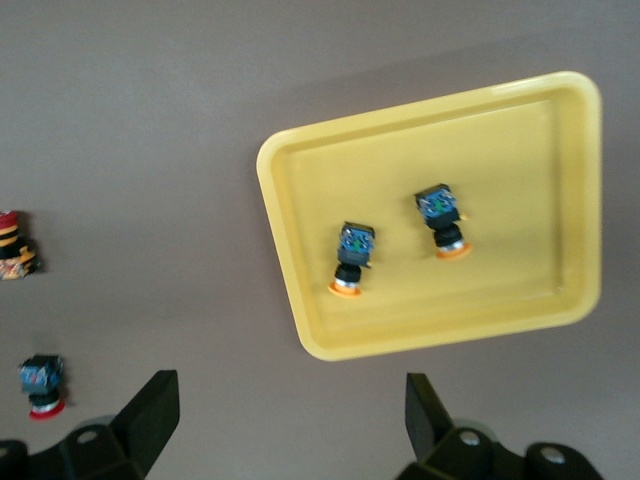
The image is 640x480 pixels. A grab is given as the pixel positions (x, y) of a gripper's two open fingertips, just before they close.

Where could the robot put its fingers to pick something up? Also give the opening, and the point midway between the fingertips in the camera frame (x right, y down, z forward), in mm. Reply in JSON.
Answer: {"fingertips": [[416, 230], [469, 207]], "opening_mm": 60, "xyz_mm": [130, -24, 417]}

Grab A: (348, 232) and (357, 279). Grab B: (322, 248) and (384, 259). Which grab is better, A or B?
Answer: B

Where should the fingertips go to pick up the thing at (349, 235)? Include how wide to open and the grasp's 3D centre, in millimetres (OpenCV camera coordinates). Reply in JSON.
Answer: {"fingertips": [[327, 251], [377, 261]], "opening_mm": 57, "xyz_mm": [34, 17, 435]}

